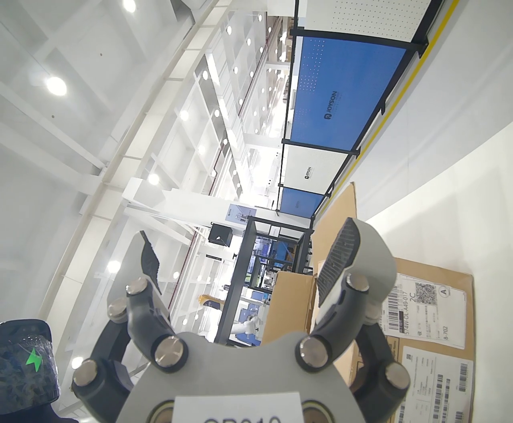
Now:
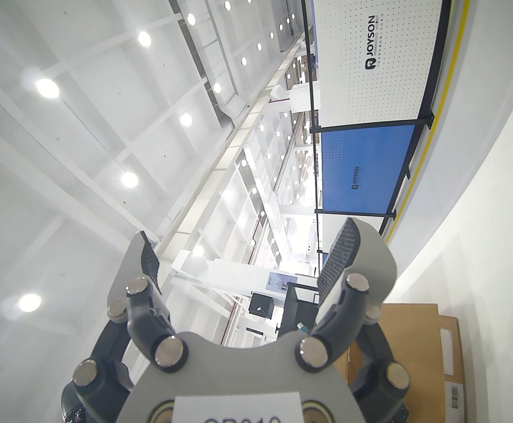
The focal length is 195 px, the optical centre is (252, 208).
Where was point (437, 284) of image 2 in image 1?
[438, 228]
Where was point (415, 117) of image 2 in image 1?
[409, 39]
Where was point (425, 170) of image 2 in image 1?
[401, 106]
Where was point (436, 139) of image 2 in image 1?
[423, 72]
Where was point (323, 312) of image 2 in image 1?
on the gripper
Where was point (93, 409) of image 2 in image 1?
on the gripper
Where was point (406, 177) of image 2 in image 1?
[380, 112]
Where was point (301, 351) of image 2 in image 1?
on the gripper
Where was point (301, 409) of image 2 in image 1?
on the gripper
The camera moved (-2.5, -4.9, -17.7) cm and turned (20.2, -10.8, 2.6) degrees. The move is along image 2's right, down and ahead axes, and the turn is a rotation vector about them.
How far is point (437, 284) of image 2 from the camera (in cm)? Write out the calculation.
Match in image 1: (438, 228)
Lens distortion: too large to triangulate
Depth by eye ≈ 40.9 cm
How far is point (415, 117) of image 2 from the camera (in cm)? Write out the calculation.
Match in image 1: (409, 39)
Lens distortion: too large to triangulate
Depth by eye ≈ 193.1 cm
